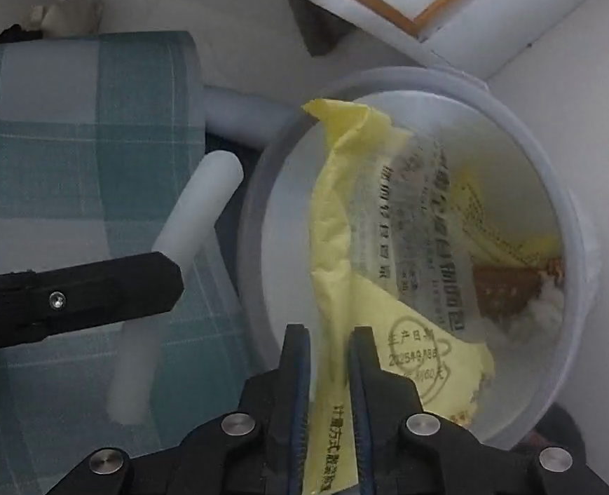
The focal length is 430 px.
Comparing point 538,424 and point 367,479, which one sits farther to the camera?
point 538,424

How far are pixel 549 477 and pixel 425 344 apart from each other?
0.077 m

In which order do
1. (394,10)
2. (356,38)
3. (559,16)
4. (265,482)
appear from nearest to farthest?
(265,482), (394,10), (559,16), (356,38)

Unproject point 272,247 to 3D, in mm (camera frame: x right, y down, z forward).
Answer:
(-20, 0, 269)

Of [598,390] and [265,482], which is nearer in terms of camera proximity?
[265,482]

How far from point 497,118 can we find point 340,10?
0.444 ft

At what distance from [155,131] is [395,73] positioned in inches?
7.23

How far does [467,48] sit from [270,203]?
0.204 metres

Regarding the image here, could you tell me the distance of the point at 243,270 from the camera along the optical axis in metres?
0.270

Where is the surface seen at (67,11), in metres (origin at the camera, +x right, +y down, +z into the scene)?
(-0.840, -0.802, 1.172)

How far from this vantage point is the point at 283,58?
0.592 metres

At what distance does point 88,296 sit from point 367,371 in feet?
0.255

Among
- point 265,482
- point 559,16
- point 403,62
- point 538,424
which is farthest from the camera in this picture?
point 403,62

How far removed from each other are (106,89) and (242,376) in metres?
0.218

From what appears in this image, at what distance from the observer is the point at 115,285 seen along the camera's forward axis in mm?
117

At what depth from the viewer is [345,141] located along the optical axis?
0.129 metres

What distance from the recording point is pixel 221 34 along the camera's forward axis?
718 mm

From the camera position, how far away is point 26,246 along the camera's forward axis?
0.208 meters

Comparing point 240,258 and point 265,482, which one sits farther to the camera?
point 240,258

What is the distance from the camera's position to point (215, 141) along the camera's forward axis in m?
0.331

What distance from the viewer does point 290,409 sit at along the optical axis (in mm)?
86

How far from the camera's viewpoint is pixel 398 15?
0.254 m

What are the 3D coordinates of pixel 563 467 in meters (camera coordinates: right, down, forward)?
(0.046, 0.040, 0.060)
